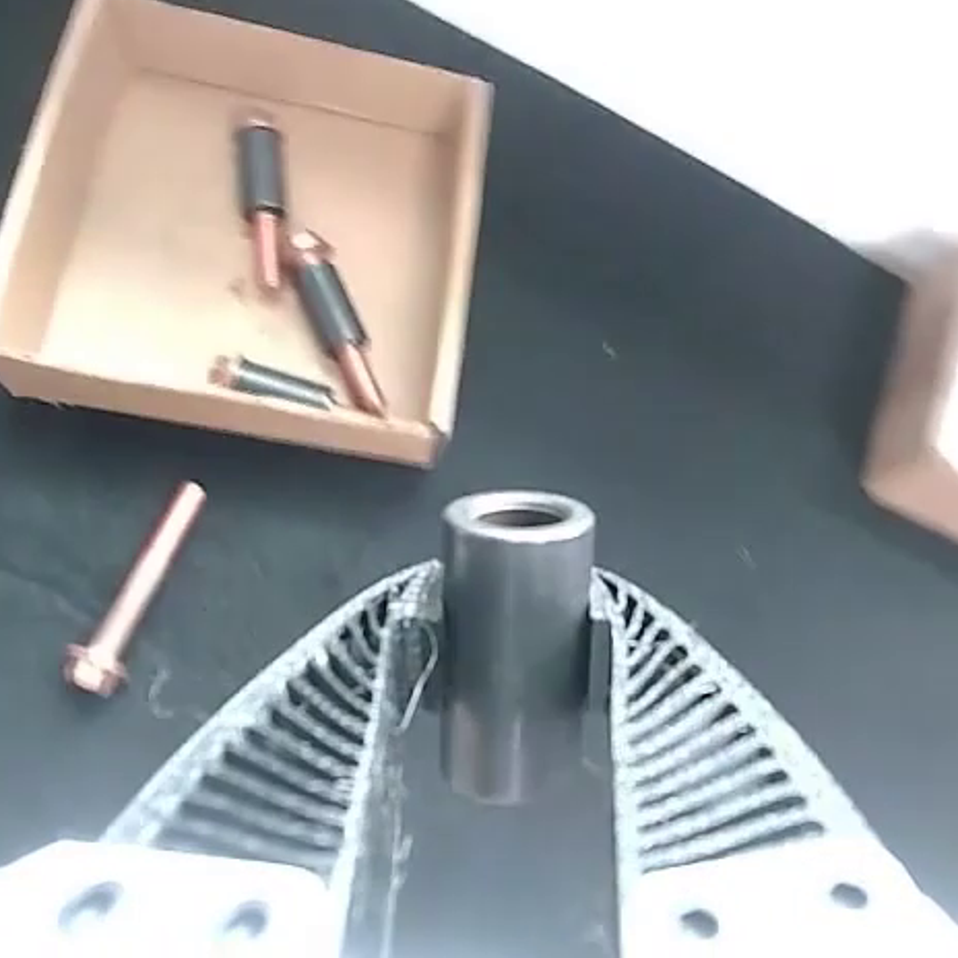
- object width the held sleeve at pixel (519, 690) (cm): 2.0
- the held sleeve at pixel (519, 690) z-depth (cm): 12.6
